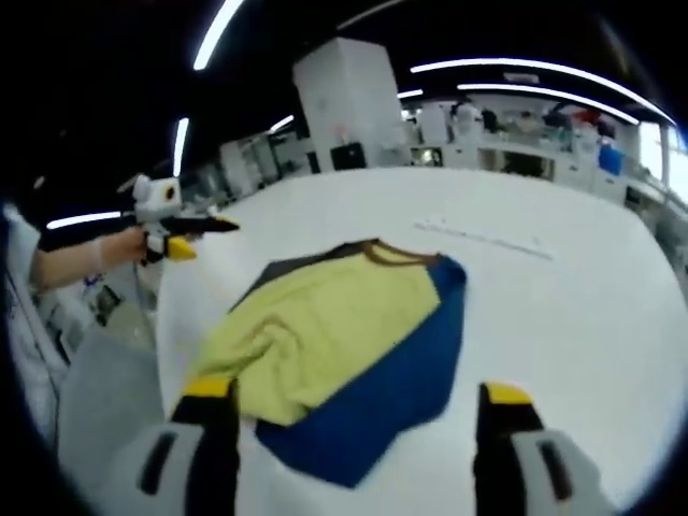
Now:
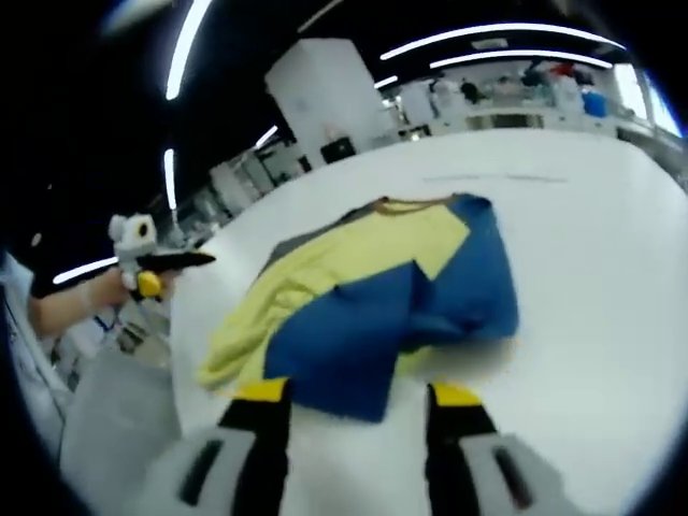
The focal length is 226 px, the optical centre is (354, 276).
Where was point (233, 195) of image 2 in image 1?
[237, 174]
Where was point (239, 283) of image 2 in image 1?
[229, 288]
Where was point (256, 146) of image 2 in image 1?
[269, 131]
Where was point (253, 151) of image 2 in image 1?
[265, 134]
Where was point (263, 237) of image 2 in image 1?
[258, 241]
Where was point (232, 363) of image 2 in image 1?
[219, 373]
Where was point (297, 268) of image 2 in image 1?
[283, 296]
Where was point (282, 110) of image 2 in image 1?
[302, 103]
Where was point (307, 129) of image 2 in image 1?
[323, 128]
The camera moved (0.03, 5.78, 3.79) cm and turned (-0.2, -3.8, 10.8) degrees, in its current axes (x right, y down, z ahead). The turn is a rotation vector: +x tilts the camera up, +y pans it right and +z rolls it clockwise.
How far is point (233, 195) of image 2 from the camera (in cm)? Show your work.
Same point in image 1: (237, 174)
Lens distortion: too large to triangulate
Depth by eye ≈ 476.0 cm
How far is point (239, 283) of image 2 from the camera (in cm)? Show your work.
Same point in image 1: (229, 288)
Lens distortion: too large to triangulate
Depth by eye ≈ 40.7 cm
